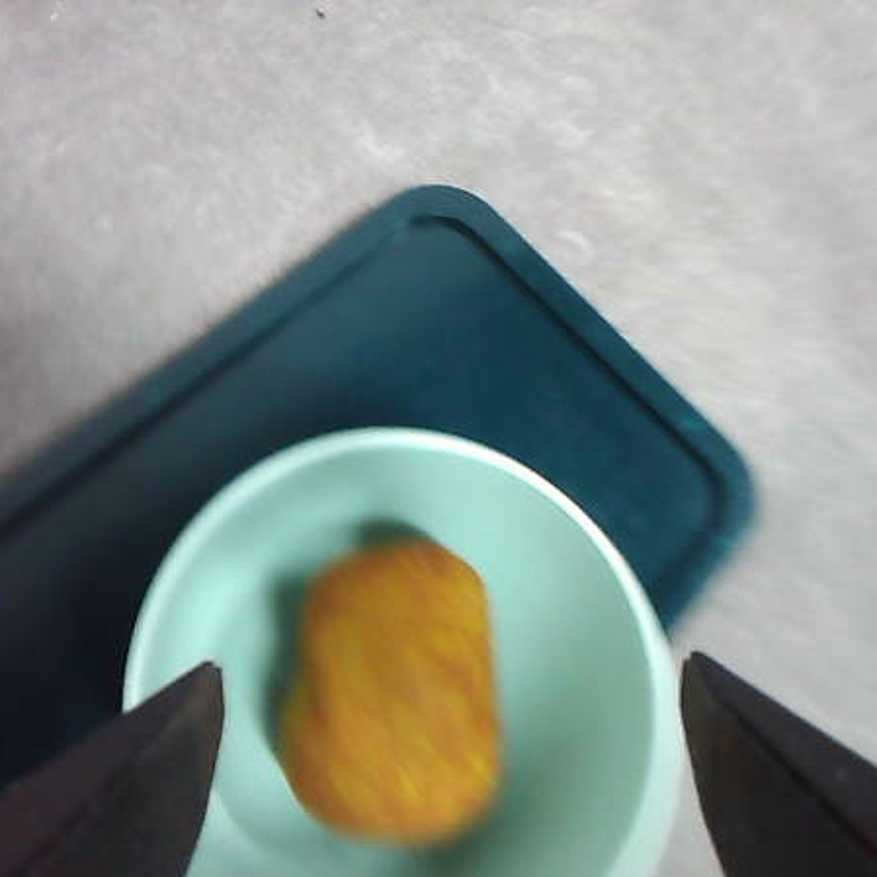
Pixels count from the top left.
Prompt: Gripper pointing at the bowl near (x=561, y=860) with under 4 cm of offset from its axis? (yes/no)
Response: no

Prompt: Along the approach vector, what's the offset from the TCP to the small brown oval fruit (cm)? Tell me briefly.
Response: About 6.4 cm.

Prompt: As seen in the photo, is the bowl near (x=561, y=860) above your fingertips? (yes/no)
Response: No.

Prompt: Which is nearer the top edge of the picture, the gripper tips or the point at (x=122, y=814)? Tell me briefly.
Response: The gripper tips are nearer the top of the picture than the point at (x=122, y=814).

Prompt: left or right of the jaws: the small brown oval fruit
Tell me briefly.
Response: The small brown oval fruit? left.

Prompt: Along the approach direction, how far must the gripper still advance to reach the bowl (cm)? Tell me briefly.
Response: 5.6 cm more.

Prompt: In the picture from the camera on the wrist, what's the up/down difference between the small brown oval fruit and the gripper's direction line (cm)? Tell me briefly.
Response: Target offset 5.8 cm down.

